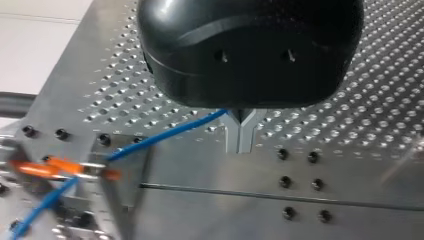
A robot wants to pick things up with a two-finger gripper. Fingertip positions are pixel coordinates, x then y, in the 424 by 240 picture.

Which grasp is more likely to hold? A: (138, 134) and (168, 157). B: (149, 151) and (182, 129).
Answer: A

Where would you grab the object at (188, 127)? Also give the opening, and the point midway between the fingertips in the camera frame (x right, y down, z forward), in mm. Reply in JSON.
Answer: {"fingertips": [[150, 129], [182, 151]], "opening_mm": 38, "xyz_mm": [-43, 12, 273]}

